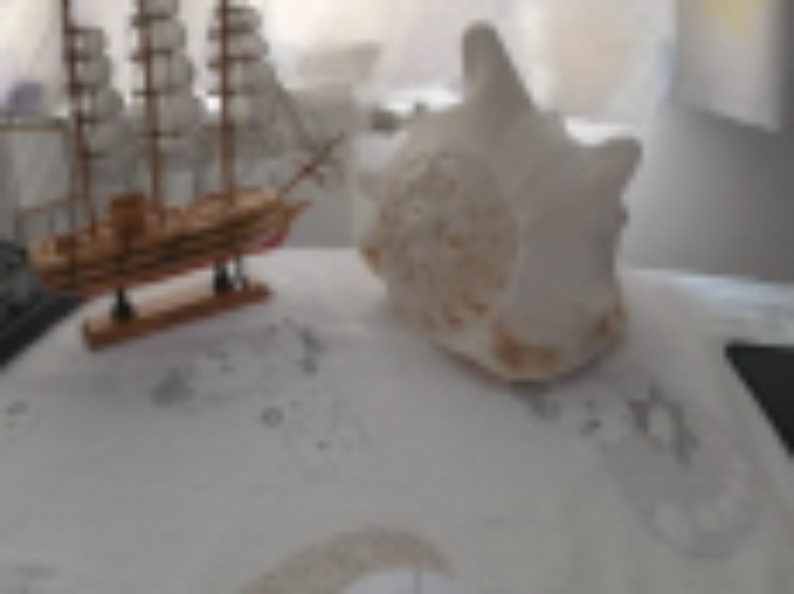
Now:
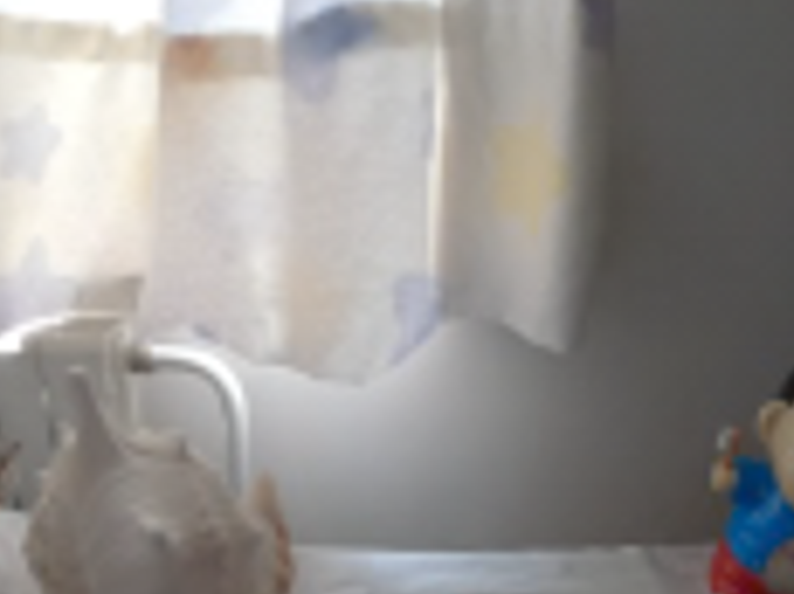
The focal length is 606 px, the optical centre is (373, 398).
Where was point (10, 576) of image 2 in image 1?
[316, 291]
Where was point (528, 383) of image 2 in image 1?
[729, 167]
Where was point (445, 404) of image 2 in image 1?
[660, 180]
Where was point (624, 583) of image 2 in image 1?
out of view
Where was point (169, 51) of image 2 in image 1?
out of view
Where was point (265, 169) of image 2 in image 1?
out of view
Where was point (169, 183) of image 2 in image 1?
out of view
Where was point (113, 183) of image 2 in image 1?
out of view
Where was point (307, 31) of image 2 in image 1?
out of view
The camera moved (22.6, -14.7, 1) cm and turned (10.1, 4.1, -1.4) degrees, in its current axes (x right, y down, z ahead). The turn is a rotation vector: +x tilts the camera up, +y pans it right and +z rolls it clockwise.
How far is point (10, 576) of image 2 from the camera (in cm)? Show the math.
Match in image 1: (316, 291)
Lens distortion: too large to triangulate
Depth ≈ 41.5 cm
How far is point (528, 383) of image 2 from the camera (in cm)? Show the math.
Match in image 1: (729, 167)
Lens distortion: too large to triangulate
Depth ≈ 68.4 cm
